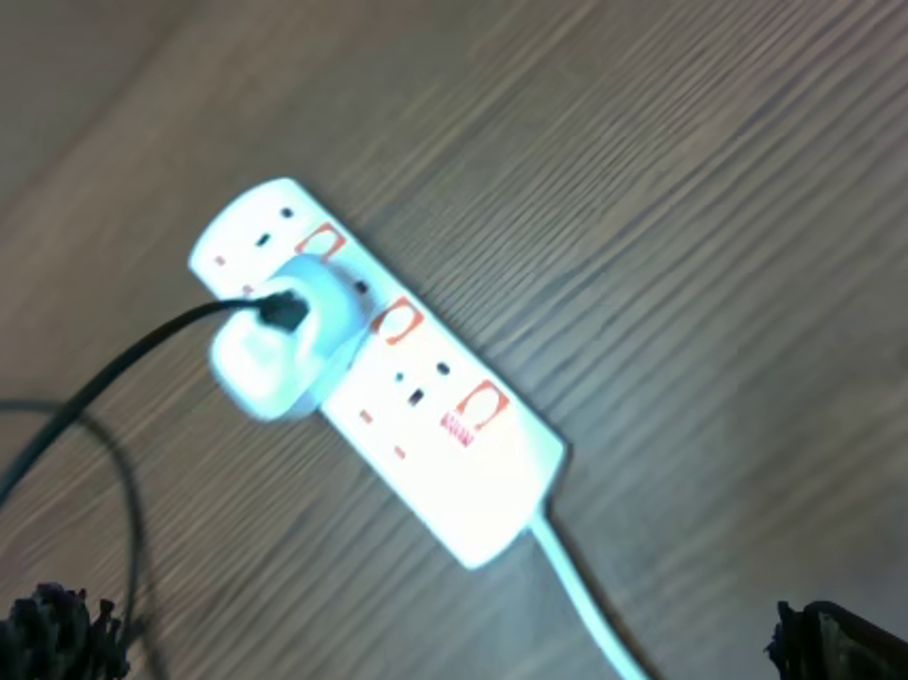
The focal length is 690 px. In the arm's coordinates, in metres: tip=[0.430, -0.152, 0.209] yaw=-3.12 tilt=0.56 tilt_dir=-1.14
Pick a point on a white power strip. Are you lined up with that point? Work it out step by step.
White power strip: at (461, 448)
Spot straight below the gripper: (579, 498)
Error right in the picture ≈ -0.049 m
Error up in the picture ≈ 0.022 m
Picture right, in the arm's axes = (cos(yaw), sin(yaw)) = (cos(-3.12), sin(-3.12)) = (-1.000, -0.022)
Picture up, in the arm's axes = (-sin(yaw), cos(yaw)) = (0.022, -1.000)
Move = error right × picture right + error up × picture up = -0.049 × (-1.000, -0.022) + 0.022 × (0.022, -1.000) = (0.049, -0.021) m
Target = tip + move = (0.430, -0.152) + (0.049, -0.021) = (0.479, -0.173) m
Length of the move = √(0.049² + (-0.021)²) = 0.053 m
Lined up (within 0.02 m)? 0.053 ≥ 0.02, so no
